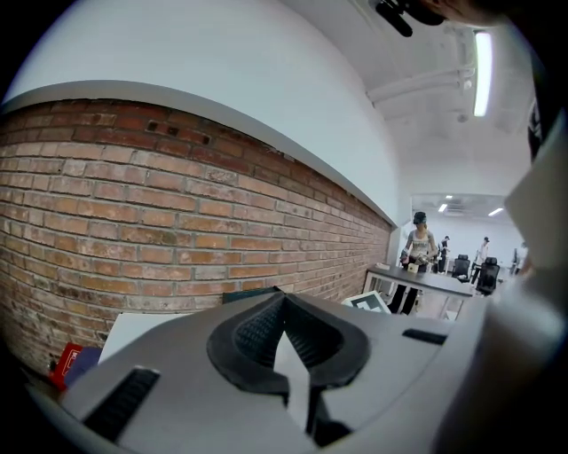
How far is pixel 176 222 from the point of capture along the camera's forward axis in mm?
363

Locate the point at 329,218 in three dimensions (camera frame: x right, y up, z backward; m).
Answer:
(0.300, 0.054, -0.860)

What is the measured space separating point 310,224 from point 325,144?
1.395 feet

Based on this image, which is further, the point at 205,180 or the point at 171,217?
the point at 205,180

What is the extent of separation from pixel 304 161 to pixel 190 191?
1.633 ft

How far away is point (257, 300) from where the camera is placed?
0.314 feet

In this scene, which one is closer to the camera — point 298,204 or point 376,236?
point 298,204

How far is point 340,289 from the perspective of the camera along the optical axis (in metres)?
1.061

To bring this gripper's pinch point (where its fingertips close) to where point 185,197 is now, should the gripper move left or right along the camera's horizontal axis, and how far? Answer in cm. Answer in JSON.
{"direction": "left", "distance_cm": 33.2}

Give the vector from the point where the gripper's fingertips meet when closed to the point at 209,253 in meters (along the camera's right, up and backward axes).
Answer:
(-0.275, -0.041, -0.324)

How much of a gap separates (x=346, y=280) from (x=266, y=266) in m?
0.903

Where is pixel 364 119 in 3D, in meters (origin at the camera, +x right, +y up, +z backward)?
(0.731, 0.986, -0.919)

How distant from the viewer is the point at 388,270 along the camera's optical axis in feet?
4.863

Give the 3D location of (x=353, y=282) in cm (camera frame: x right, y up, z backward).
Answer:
(71.9, -58.0, -124.2)

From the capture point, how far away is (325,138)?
0.563 metres

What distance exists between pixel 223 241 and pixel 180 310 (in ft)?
1.023

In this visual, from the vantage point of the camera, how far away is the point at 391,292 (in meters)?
2.159

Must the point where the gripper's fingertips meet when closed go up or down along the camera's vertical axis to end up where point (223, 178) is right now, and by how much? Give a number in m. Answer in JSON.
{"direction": "up", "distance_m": 0.228}

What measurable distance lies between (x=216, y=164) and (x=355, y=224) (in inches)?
44.92

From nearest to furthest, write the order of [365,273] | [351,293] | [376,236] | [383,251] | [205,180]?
[205,180] → [351,293] → [365,273] → [376,236] → [383,251]

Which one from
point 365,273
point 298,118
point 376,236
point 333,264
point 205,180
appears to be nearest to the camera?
point 205,180

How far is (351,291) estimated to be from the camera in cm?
122.9

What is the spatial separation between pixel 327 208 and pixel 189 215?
75.1cm

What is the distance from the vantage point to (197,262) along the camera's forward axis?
1.347 feet

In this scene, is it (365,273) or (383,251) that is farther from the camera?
(383,251)

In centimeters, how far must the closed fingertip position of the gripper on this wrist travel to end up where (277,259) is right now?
52.0

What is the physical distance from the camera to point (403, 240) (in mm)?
2321
